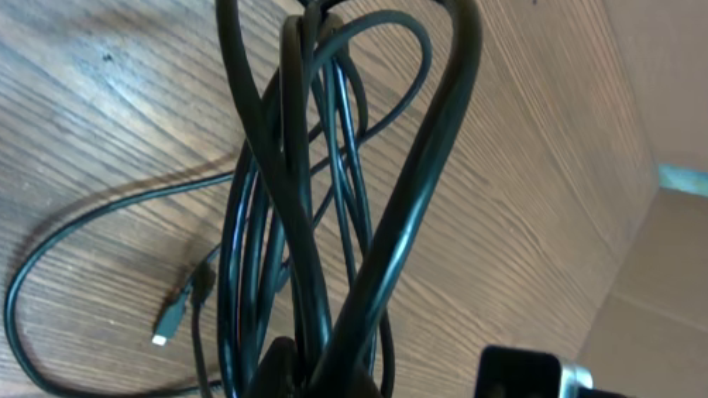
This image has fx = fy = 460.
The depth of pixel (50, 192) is 0.215 m.
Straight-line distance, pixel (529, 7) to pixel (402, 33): 0.173 m.
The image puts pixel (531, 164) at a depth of 0.522 m.
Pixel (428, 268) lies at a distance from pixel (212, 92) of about 0.273 m.
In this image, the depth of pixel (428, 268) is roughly 0.445 m.
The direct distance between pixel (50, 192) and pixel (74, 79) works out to 0.057 m.
